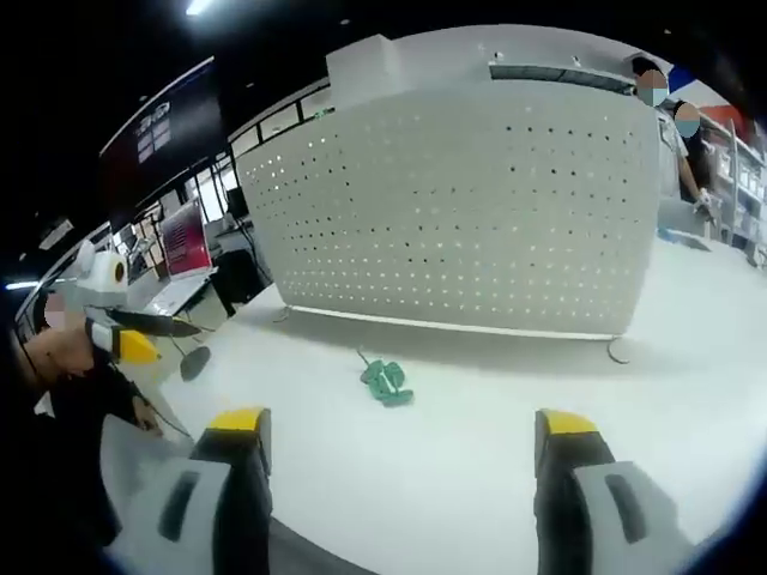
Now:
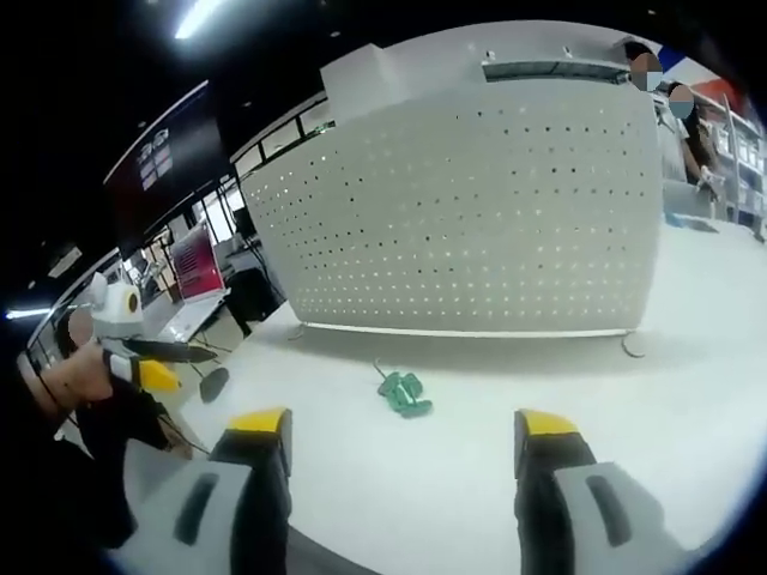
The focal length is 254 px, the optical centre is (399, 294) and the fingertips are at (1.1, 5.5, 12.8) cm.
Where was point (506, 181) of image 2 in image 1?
[504, 177]
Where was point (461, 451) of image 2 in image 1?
[443, 443]
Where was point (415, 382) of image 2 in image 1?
[398, 371]
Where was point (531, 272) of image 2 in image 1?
[522, 270]
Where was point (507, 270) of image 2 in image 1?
[498, 266]
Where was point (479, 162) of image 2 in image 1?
[479, 157]
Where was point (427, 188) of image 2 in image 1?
[424, 179]
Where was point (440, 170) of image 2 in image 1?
[439, 162]
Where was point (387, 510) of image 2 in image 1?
[368, 501]
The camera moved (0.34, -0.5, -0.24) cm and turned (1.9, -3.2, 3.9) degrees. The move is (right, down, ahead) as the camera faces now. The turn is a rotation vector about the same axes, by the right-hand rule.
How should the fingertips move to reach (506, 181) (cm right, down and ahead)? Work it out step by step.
Same point in image 1: (504, 177)
Lens distortion: too large to triangulate
Estimated depth ≈ 26.6 cm
Right of the camera ≈ 13.0 cm
Down from the camera ≈ -13.7 cm
Offset = (right, down, depth) − fingertips = (13.0, -13.7, 26.6) − (1.1, 5.5, 12.8) = (11.9, -19.2, 13.8) cm
Between the fingers? no
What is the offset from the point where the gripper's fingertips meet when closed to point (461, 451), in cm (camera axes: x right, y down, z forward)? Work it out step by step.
Same point in image 1: (443, 443)
Lens distortion: too large to triangulate
Estimated depth ≈ 24.9 cm
Right of the camera ≈ 7.3 cm
Down from the camera ≈ 18.3 cm
Offset = (right, down, depth) − fingertips = (7.3, 18.3, 24.9) − (1.1, 5.5, 12.8) = (6.2, 12.8, 12.1) cm
Between the fingers? no
